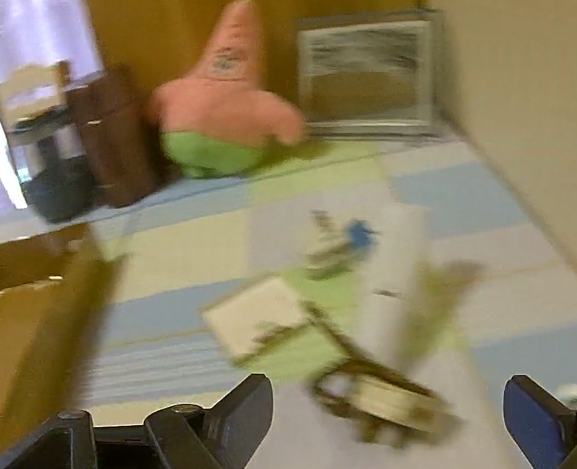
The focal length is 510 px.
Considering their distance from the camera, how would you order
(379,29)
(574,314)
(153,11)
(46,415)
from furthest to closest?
(153,11)
(379,29)
(46,415)
(574,314)

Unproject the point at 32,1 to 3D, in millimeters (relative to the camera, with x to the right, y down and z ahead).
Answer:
(-852, -736, 1382)

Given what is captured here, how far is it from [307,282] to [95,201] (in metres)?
0.451

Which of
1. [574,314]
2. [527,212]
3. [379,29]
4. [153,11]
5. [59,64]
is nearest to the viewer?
[574,314]

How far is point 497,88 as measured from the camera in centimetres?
49.7

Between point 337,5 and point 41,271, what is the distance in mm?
541

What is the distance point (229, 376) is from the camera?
1.286 ft

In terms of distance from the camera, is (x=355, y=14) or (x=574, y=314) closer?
(x=574, y=314)

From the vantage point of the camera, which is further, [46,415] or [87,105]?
[87,105]

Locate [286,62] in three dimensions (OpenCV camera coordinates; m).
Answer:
(-0.009, -0.255, 0.740)

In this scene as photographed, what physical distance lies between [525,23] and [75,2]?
148.6cm

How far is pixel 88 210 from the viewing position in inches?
29.82

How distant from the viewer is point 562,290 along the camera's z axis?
36.9 centimetres

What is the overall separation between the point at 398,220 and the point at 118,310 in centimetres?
30.1

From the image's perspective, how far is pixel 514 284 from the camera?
0.391 metres

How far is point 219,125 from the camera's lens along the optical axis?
0.650 meters

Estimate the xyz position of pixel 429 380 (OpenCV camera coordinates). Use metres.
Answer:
(0.095, 0.101, 0.336)

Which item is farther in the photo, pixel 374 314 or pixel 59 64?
pixel 59 64

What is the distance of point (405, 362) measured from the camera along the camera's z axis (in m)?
0.357

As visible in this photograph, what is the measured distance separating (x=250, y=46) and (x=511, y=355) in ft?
1.729

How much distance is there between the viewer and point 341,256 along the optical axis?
1.513ft

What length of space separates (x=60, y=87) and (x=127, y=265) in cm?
92.2

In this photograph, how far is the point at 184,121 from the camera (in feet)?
2.181
